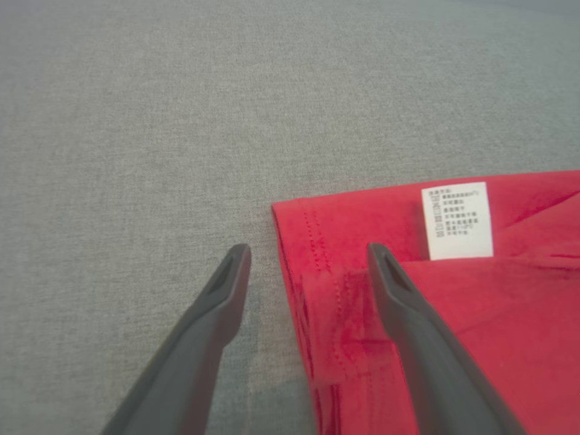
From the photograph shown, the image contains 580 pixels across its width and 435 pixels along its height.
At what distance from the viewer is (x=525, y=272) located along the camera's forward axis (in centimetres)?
11.5

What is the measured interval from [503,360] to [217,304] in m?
0.121

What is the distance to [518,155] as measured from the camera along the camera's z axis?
6.97 inches

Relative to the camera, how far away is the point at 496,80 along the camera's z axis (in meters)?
0.218

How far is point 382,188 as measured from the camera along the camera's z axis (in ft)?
0.498

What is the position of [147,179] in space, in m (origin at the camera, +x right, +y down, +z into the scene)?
(-0.072, -0.019, 0.157)

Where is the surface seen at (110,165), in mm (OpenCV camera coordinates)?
(-93, -27, 162)

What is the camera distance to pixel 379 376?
10.6 centimetres

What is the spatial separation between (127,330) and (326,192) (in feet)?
0.358

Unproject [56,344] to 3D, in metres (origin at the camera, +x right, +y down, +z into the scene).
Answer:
(-0.092, 0.050, 0.119)

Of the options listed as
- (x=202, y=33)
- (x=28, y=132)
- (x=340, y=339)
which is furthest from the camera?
(x=202, y=33)

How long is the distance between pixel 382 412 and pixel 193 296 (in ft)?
0.288

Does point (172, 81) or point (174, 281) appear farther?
point (172, 81)

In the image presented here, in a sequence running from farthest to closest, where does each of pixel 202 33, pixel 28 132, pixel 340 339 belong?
1. pixel 202 33
2. pixel 28 132
3. pixel 340 339

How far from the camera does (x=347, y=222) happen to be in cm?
13.5

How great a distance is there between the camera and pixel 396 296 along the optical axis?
0.077 m

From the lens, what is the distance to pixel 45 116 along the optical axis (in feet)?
0.593

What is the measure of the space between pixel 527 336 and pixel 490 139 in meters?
0.126

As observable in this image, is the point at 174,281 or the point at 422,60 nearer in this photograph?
the point at 174,281

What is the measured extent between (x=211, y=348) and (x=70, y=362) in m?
0.083

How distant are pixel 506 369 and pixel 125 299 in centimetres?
16.3

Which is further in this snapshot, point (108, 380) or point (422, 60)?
point (422, 60)

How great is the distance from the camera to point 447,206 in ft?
0.388
